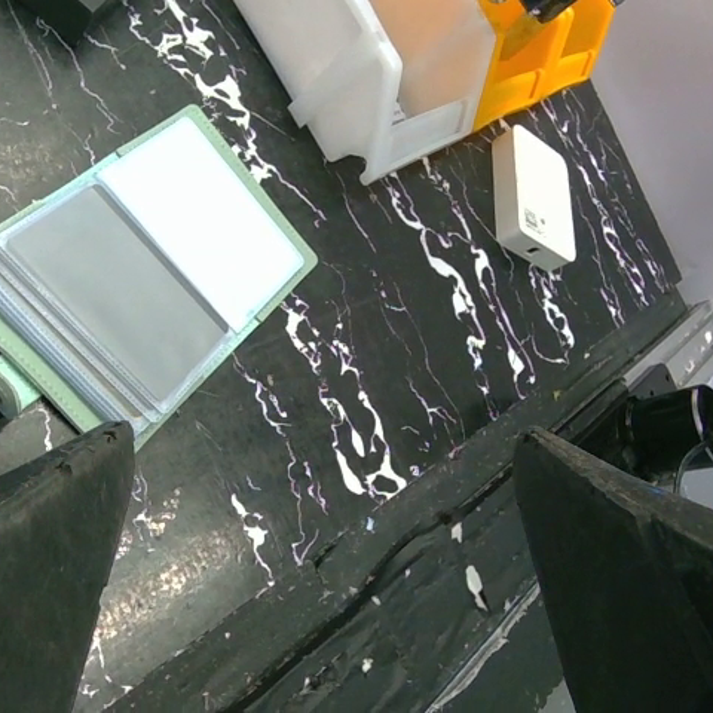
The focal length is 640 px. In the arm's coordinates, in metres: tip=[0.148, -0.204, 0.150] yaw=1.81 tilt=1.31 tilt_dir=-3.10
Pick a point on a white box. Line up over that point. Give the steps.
White box: pixel (529, 167)
Going straight down, the gripper lands at: (108, 509)
Gap right in the image: about 0.283 m
Gap up in the image: about 0.284 m
Image right, in the arm's axes = (cos(yaw), sin(yaw)) = (cos(1.81), sin(1.81)) = (-0.237, 0.972)
Image up, in the arm's axes = (-sin(yaw), cos(yaw)) = (-0.972, -0.237)
Move = gap right * image right + gap up * image up = 0.283 * (-0.237, 0.972) + 0.284 * (-0.972, -0.237) = (-0.343, 0.208) m
New position = tip + move = (0.148, -0.204) + (-0.343, 0.208) = (-0.195, 0.004) m
Distance to move = sqrt((-0.343)^2 + 0.208^2) = 0.401 m
Lined up already (within 0.02 m)? 0.401 >= 0.02, so no
